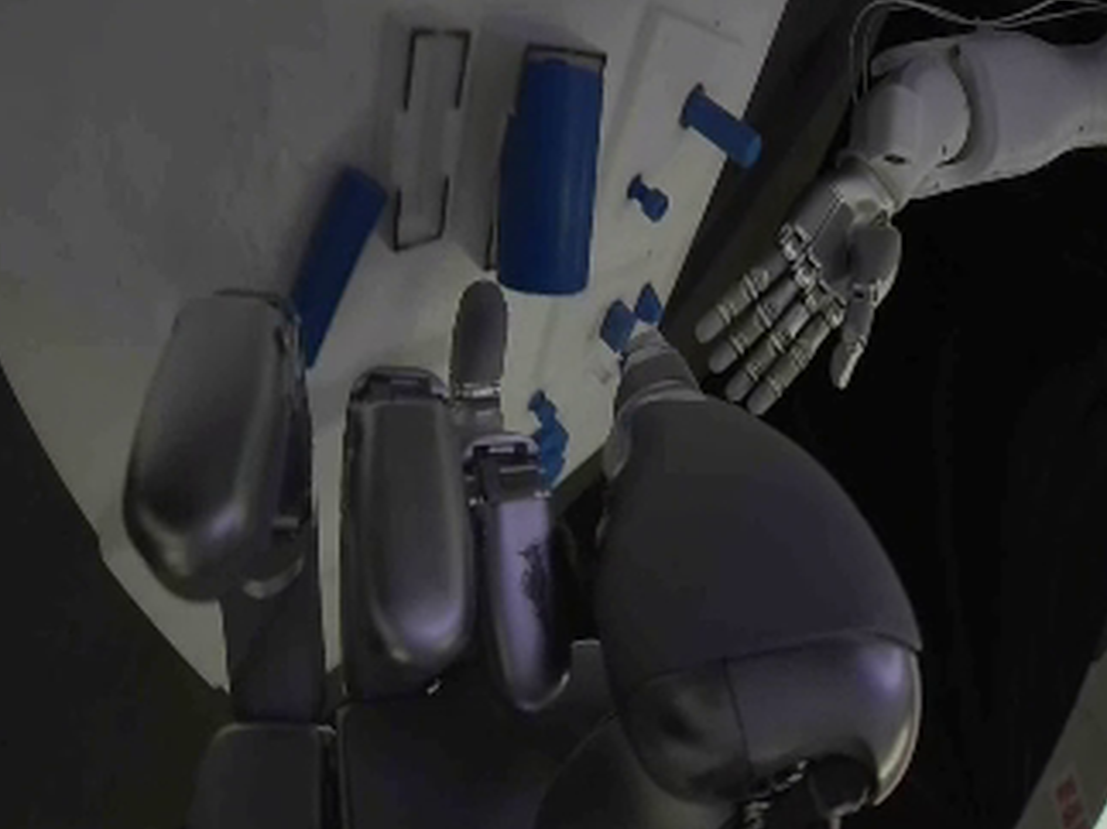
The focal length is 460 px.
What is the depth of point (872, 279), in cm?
30.0
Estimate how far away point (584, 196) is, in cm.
14.4
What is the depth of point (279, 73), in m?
0.090
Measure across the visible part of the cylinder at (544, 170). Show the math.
Physical size ≈ 3.0 cm
Opposite edges: (502, 167), (594, 174)
Size in pixels = √((594 − 502)² + (174 − 167)²) = 92 px
